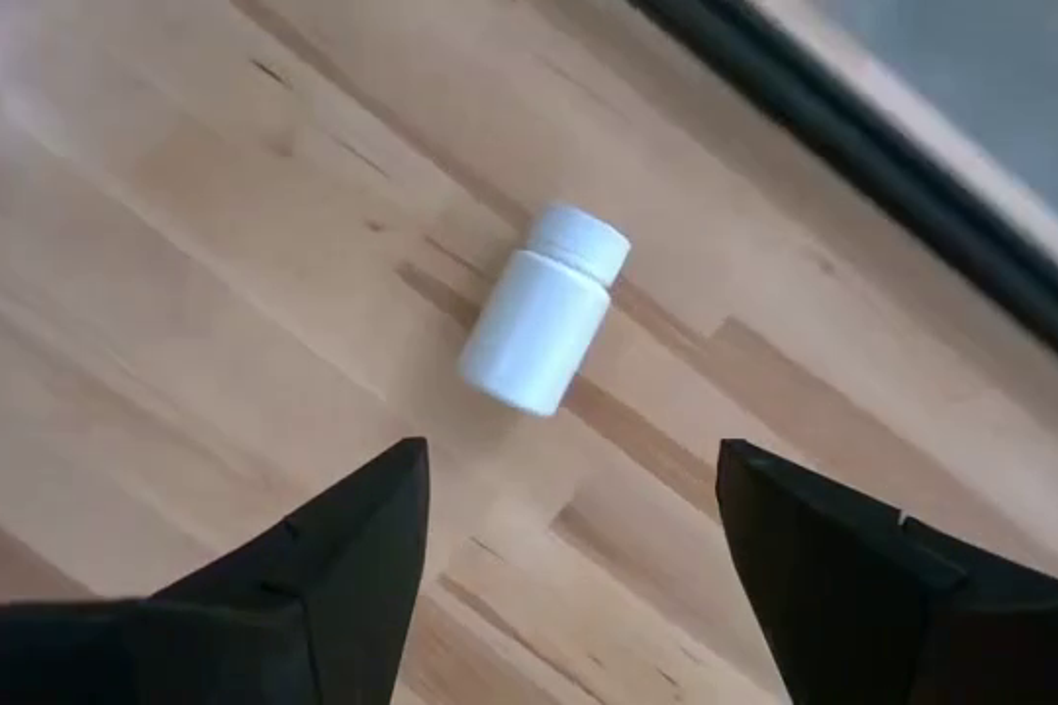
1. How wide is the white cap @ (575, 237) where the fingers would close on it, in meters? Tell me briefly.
The breadth of the white cap @ (575, 237) is about 0.019 m.
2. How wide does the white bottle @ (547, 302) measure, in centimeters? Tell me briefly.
The white bottle @ (547, 302) is roughly 3.8 cm across.
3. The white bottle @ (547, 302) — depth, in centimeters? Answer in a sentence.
The z-distance from the camera to the white bottle @ (547, 302) is 21.6 cm.
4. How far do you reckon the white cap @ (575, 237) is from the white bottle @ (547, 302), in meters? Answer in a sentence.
The vector from the white cap @ (575, 237) to the white bottle @ (547, 302) has a length of 0.024 m.
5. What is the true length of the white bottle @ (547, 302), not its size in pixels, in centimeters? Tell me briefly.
End to end, the white bottle @ (547, 302) spans about 7.0 cm.
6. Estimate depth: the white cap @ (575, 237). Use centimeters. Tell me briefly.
The white cap @ (575, 237) is at a depth of 21.6 cm.
